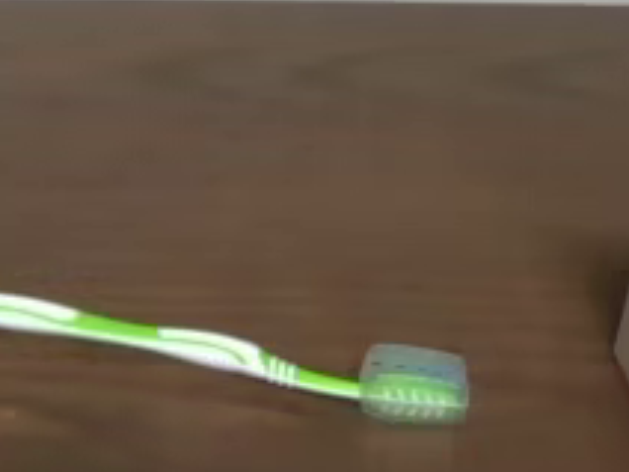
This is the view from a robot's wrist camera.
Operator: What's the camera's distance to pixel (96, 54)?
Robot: 0.541 m
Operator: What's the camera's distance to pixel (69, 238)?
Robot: 0.407 m
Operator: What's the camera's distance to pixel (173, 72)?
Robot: 0.527 m
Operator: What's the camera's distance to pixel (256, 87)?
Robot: 0.515 m
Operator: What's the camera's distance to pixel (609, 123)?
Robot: 0.497 m
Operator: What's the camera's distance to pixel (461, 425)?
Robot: 0.330 m
